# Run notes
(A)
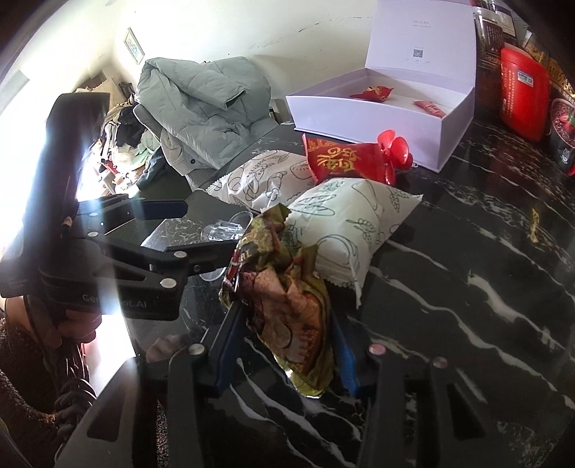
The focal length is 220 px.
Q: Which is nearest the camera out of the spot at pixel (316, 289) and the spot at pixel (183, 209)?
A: spot at pixel (316, 289)
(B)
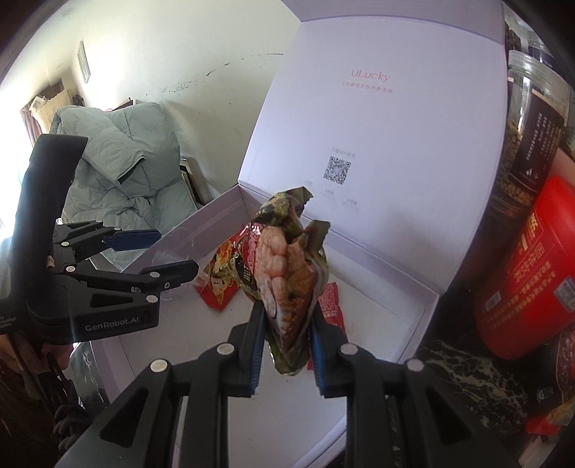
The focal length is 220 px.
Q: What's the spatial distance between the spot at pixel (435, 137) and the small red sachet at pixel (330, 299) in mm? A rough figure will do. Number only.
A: 156
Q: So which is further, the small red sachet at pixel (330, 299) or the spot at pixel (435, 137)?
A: small red sachet at pixel (330, 299)
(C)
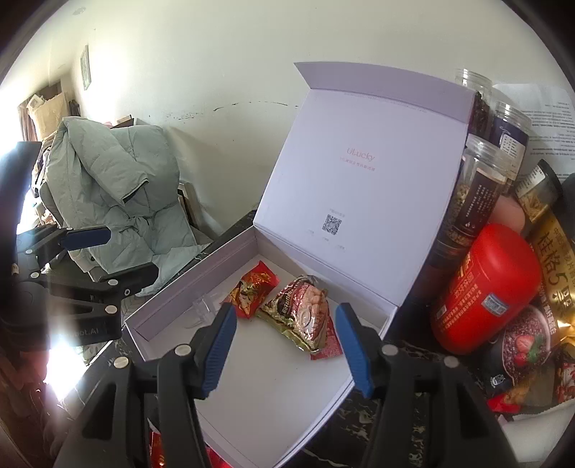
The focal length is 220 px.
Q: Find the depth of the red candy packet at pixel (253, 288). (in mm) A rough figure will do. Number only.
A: 272
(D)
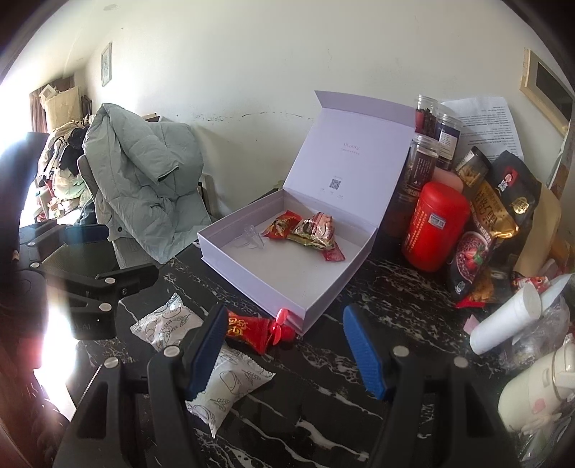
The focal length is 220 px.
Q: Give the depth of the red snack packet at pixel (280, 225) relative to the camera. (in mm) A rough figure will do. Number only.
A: 426
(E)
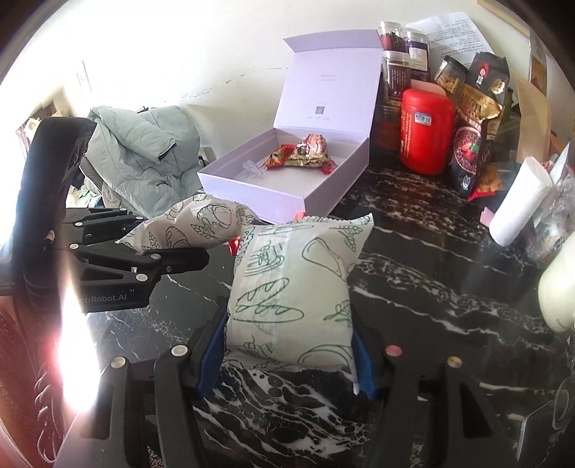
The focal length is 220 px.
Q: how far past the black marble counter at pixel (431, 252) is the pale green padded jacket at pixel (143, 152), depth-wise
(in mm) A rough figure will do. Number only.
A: 407
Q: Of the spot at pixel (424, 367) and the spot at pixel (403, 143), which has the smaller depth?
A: spot at pixel (424, 367)
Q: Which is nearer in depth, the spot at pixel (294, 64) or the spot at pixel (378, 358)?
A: spot at pixel (378, 358)
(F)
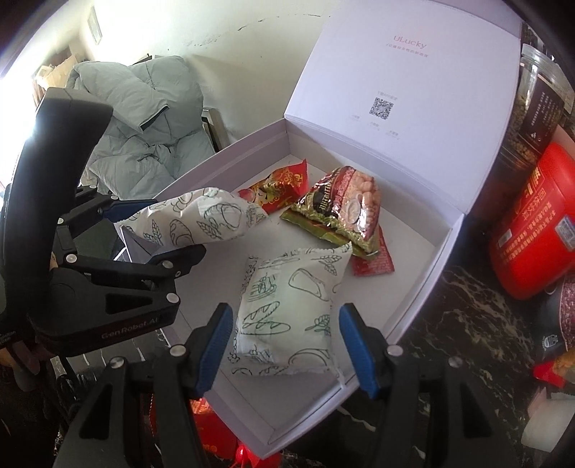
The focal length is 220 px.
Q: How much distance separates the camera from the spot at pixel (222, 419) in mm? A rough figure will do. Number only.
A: 89
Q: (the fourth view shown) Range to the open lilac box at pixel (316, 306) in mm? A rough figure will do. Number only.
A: 267
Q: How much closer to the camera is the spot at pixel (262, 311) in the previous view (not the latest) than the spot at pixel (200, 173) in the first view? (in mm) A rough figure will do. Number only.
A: 648
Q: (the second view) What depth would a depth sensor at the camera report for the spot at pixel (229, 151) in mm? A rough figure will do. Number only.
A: 554
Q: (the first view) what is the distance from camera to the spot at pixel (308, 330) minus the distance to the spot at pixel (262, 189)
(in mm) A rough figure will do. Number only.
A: -80
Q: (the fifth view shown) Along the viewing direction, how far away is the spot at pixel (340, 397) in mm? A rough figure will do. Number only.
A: 154
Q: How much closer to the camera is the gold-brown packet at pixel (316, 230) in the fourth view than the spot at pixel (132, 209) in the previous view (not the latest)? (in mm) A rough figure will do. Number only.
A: 298
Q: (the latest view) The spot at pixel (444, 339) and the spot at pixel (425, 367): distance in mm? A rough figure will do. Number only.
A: 120
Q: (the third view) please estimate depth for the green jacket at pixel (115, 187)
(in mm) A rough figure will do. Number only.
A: 495
